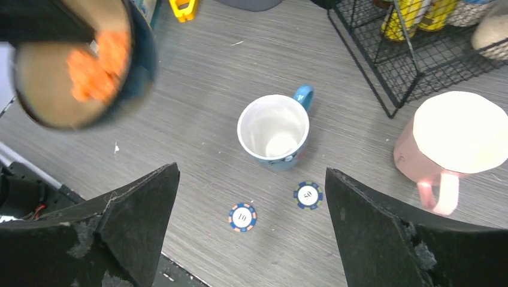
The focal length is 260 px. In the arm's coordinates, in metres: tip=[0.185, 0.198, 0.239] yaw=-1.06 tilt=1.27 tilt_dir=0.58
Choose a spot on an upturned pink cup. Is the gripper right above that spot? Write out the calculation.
Upturned pink cup: pixel (459, 134)
Where the gripper would land: (292, 216)
Error right in the picture ≈ 0.176 m
Error up in the picture ≈ 0.062 m
Picture right, in the arm's axes = (cos(yaw), sin(yaw)) = (cos(-1.06), sin(-1.06)) = (0.489, -0.872)
Picture up, in the arm's axes = (-sin(yaw), cos(yaw)) = (0.872, 0.489)
Move = error right × picture right + error up × picture up = 0.176 × (0.489, -0.872) + 0.062 × (0.872, 0.489) = (0.140, -0.123) m
Goal = tip + move = (0.185, 0.198) + (0.140, -0.123) = (0.325, 0.075) m
Distance to move = √(0.140² + (-0.123)²) = 0.186 m
Lined up (within 0.02 m)? 0.186 ≥ 0.02, so no
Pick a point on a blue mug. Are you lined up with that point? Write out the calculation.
Blue mug: pixel (274, 128)
Where the gripper would land: (292, 216)
Error right in the picture ≈ -0.016 m
Error up in the picture ≈ 0.120 m
Picture right, in the arm's axes = (cos(yaw), sin(yaw)) = (cos(-1.06), sin(-1.06)) = (0.489, -0.872)
Picture up, in the arm's axes = (-sin(yaw), cos(yaw)) = (0.872, 0.489)
Move = error right × picture right + error up × picture up = -0.016 × (0.489, -0.872) + 0.120 × (0.872, 0.489) = (0.097, 0.073) m
Goal = tip + move = (0.185, 0.198) + (0.097, 0.073) = (0.282, 0.271) m
Distance to move = √(0.097² + 0.073²) = 0.121 m
Lined up (within 0.02 m)? 0.121 ≥ 0.02, so no
